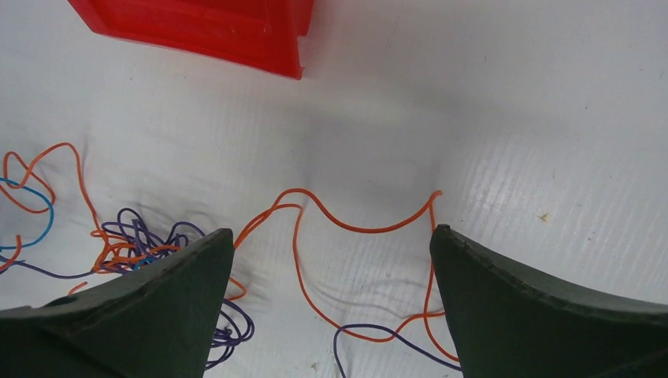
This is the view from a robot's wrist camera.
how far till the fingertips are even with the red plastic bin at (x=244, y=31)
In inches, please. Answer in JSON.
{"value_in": 2.9}
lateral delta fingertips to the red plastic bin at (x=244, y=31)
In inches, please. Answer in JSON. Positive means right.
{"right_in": -1.6}
